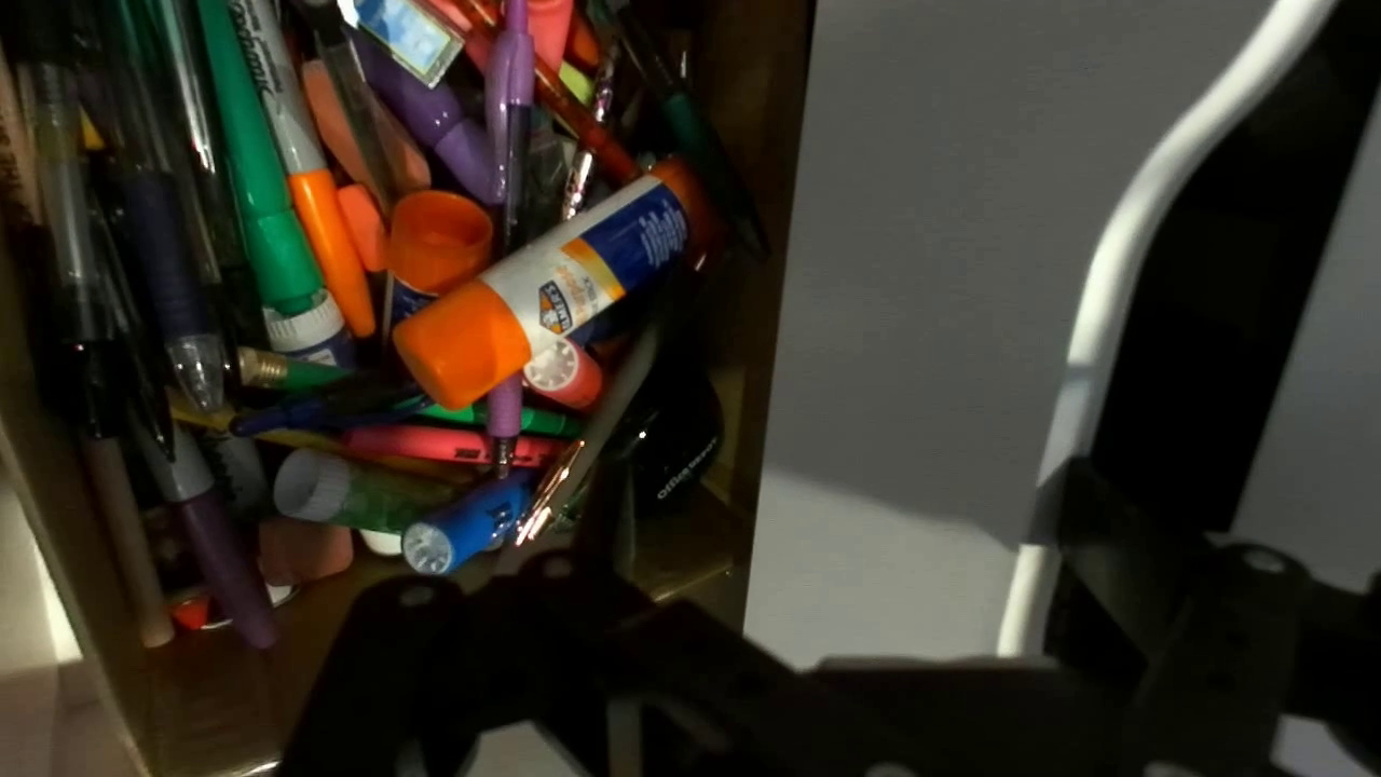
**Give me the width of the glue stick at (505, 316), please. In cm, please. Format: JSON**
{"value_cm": 2.6}

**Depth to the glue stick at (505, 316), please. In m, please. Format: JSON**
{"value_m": 0.207}

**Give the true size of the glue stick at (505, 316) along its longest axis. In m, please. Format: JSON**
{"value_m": 0.098}

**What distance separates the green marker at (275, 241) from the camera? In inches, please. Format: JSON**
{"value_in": 8.6}

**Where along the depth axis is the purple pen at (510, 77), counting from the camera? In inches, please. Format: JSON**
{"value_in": 8.5}

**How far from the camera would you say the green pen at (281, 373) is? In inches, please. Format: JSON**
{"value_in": 8.4}

